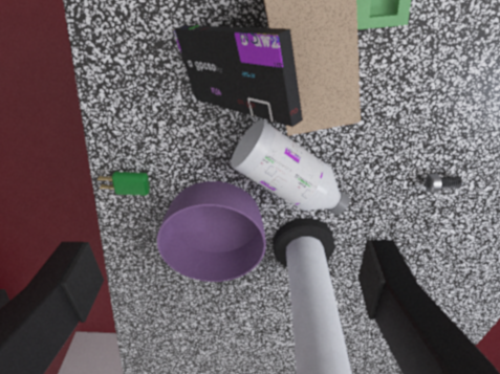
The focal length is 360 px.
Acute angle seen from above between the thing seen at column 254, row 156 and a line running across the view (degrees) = 36
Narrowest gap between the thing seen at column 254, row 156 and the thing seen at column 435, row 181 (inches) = 4
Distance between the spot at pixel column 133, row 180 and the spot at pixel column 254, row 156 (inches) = 6
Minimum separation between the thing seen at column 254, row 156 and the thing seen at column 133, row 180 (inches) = 4
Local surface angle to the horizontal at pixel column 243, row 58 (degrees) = 48
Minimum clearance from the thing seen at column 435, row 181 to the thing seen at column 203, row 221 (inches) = 9
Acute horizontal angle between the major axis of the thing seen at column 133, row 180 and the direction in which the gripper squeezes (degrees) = 5
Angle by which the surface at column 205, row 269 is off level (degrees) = 86
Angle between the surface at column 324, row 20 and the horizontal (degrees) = 0
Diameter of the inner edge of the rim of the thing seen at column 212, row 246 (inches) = 5
